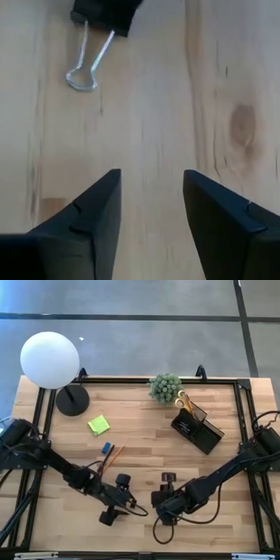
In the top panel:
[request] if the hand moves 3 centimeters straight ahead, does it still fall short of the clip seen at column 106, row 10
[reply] Yes
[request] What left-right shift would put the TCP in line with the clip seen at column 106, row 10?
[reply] 2.4 centimeters left
